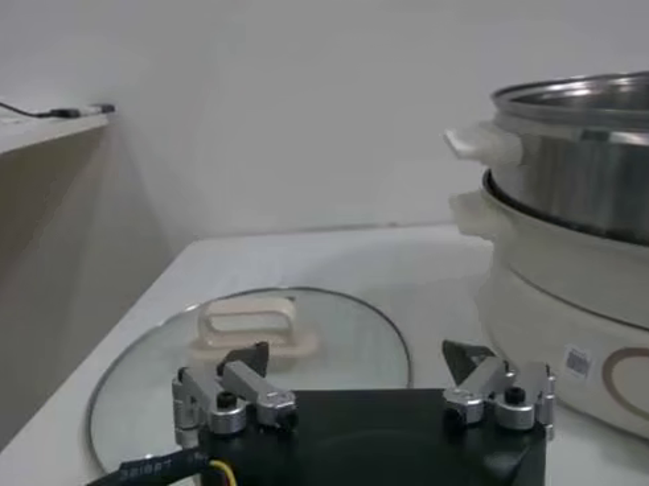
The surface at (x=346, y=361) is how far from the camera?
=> 39.4 cm, roughly.
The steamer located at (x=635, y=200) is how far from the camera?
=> 23.6 cm, roughly.
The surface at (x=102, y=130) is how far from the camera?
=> 65.9 cm, roughly.
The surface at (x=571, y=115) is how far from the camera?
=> 25.0 cm, roughly.
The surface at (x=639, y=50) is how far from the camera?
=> 54.8 cm, roughly.
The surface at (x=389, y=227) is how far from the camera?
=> 67.8 cm, roughly.
